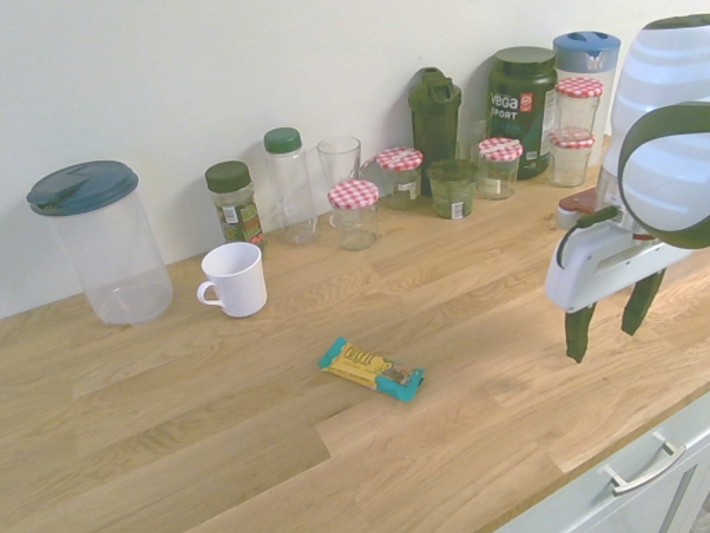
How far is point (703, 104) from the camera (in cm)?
34.0
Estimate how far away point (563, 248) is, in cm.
49.2
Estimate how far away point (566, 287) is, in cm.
50.8
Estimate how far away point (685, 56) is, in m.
0.414
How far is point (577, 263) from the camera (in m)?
0.493
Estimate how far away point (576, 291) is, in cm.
50.9
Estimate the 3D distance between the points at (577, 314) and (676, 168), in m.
0.242
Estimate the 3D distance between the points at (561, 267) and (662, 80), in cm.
17.6
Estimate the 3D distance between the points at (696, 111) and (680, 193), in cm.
5.1
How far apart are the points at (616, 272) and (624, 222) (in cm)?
5.5
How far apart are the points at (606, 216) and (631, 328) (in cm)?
20.0
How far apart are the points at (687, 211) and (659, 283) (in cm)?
27.5
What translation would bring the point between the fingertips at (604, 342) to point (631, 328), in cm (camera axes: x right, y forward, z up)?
3.6, 1.0, 1.5
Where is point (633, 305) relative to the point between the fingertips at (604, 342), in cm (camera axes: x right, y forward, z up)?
3.2, -0.3, 4.3
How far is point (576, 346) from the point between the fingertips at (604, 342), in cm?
5.5
